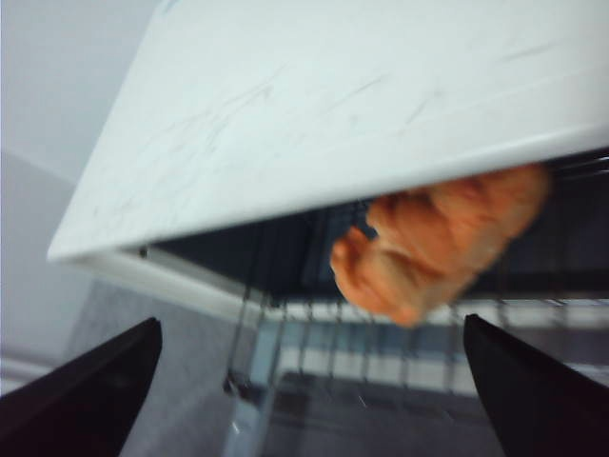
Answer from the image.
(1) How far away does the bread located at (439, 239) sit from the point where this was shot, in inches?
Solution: around 6.8 in
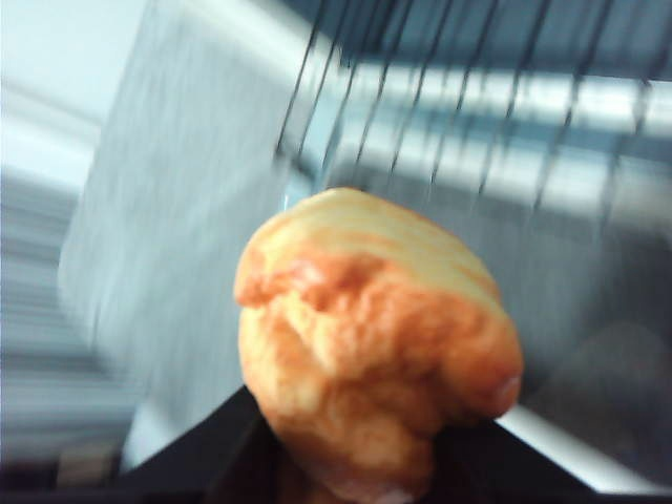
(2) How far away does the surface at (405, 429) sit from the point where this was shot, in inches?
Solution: around 3.0 in
